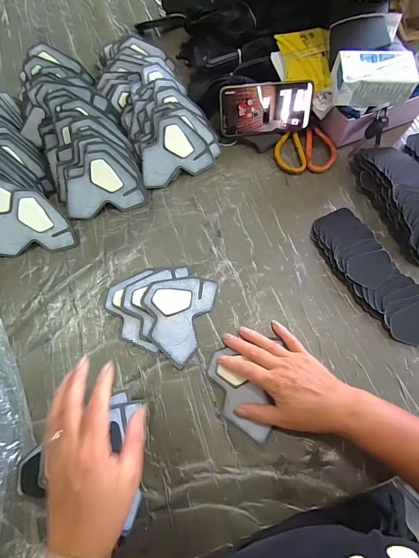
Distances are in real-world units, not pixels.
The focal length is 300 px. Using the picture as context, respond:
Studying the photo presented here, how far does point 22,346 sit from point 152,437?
0.726 feet

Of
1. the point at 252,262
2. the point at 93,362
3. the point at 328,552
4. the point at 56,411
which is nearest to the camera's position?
the point at 328,552

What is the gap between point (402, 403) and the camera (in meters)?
0.378

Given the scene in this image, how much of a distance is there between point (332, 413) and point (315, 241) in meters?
0.246

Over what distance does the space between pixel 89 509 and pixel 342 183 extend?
1.759ft

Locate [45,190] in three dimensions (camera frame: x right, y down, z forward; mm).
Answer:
(-281, -152, 510)

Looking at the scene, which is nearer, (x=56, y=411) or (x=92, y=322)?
(x=56, y=411)

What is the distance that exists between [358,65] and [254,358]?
44.0 centimetres

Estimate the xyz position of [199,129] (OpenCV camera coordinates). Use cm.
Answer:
(-1.7, -25.0, 49.4)

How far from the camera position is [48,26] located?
67.4 cm

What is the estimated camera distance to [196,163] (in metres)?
0.513

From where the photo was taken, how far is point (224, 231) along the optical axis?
0.480 metres

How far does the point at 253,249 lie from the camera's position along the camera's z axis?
46.6 centimetres

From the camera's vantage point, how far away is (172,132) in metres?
0.479

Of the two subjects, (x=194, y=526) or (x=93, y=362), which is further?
(x=93, y=362)

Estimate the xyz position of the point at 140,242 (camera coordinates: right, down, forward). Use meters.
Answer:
(-0.111, -0.059, 0.482)

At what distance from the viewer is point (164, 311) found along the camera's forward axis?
0.426 m

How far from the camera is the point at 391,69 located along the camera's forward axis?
42.0cm

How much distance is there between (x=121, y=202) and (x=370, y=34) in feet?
1.537

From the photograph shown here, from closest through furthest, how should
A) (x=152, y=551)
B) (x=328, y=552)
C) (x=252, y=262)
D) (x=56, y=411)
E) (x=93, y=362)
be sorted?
(x=328, y=552) → (x=56, y=411) → (x=152, y=551) → (x=93, y=362) → (x=252, y=262)

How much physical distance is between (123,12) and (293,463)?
94.5 centimetres

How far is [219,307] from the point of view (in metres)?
0.436

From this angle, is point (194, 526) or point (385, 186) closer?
point (194, 526)
